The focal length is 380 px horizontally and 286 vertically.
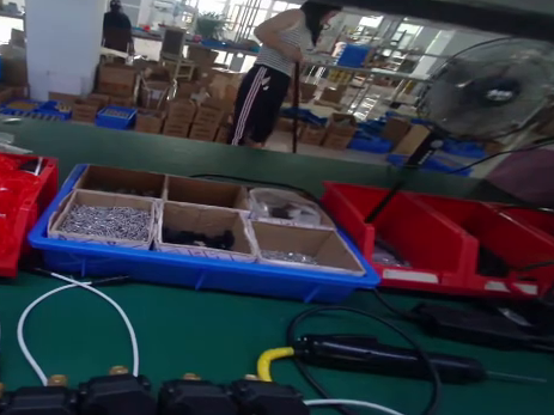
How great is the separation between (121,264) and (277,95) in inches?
101.32

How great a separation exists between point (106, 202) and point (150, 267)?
166 mm

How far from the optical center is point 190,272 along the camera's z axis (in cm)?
44.4

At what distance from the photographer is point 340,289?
539 mm

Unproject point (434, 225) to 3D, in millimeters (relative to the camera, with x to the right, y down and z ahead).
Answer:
(235, 41, 703)

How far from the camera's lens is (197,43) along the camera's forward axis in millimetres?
5376

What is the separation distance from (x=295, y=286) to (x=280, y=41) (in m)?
2.173

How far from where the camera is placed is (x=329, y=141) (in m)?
4.110

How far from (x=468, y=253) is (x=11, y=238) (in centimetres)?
62.6

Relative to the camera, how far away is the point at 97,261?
410mm

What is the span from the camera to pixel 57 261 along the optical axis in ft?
1.320

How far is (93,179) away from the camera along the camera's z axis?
0.590 meters

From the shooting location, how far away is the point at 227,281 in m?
0.467

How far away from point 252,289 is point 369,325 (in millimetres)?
145

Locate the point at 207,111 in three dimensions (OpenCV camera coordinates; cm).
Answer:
(-53.9, -97.6, 295.8)

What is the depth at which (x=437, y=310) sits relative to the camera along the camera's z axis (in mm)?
587

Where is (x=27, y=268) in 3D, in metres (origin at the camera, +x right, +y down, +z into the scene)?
(-0.307, 0.101, 0.403)
